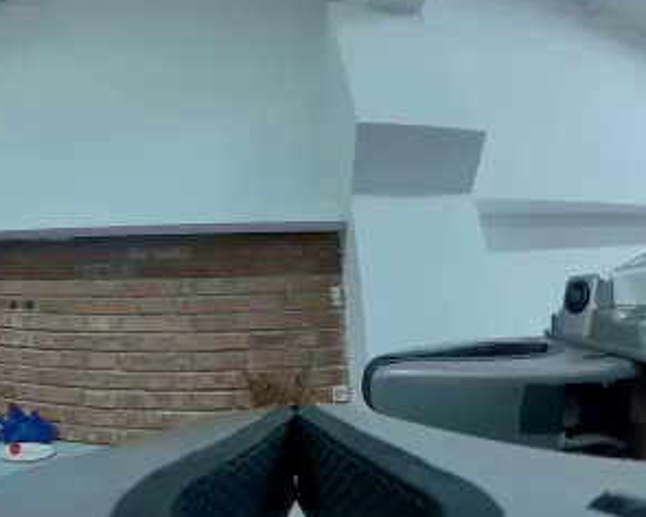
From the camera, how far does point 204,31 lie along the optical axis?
1091 mm

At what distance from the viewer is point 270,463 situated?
0.302 ft

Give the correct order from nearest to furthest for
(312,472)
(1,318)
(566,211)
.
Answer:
(312,472), (1,318), (566,211)

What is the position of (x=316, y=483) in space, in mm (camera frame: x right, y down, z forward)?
(-1, 73, 96)

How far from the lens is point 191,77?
40.44 inches

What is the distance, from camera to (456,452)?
2.99 inches

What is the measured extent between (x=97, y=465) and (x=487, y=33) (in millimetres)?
1775

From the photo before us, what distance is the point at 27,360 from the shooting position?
82.9cm

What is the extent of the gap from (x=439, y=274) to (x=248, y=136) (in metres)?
0.722

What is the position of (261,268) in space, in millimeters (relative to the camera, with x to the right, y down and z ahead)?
(-197, 33, 1052)

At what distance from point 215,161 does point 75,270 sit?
1.990ft

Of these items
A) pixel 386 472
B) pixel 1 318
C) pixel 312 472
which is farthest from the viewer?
pixel 1 318

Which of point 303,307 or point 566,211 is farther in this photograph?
point 566,211

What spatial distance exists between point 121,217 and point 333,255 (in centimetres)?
68.3

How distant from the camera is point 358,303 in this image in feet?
3.047

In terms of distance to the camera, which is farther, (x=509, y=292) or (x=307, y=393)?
(x=509, y=292)

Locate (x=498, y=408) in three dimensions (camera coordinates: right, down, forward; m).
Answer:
(0.066, 0.056, 0.113)

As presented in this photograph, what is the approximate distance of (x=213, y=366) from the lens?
95.2 centimetres

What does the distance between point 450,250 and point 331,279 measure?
379 mm

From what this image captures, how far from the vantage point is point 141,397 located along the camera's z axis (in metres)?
0.886

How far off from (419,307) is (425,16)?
114.1cm

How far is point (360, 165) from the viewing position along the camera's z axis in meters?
0.910

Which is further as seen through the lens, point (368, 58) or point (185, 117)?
point (185, 117)
